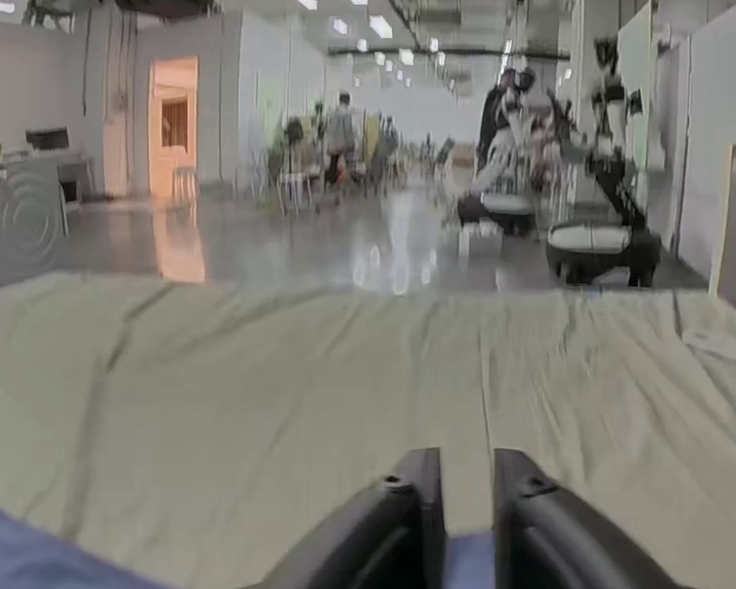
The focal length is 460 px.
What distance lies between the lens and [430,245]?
3877mm

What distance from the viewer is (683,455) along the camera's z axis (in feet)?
1.405

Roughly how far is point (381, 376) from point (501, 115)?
363.4cm

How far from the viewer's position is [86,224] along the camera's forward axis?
5252mm

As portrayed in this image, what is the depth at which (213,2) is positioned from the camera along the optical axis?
646.6 cm

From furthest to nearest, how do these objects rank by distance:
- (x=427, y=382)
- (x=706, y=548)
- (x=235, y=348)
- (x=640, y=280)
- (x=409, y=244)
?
(x=409, y=244) > (x=640, y=280) > (x=235, y=348) > (x=427, y=382) > (x=706, y=548)

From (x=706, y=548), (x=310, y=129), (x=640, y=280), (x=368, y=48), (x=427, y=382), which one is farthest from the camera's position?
(x=368, y=48)

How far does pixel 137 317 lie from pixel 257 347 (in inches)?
13.25

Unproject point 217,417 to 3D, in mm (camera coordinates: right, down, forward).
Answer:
(-205, 163, 588)

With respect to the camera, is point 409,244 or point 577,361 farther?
point 409,244

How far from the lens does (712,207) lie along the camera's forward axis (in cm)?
227.3

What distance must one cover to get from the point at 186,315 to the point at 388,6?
7478 mm

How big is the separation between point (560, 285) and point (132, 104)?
758.9 centimetres

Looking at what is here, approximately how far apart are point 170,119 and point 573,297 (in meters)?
7.844

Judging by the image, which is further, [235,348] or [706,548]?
[235,348]

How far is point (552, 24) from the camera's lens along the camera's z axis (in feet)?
19.596

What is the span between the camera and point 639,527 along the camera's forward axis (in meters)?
0.353

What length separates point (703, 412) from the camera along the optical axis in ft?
1.613

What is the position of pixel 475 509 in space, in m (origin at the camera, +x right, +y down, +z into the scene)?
(0.098, 0.215, 0.417)

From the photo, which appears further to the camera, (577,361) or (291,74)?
(291,74)

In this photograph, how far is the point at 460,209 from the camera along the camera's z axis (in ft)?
13.264

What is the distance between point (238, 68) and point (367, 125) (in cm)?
233.1

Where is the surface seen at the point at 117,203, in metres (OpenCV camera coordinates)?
(-3.982, -1.312, 6.556)
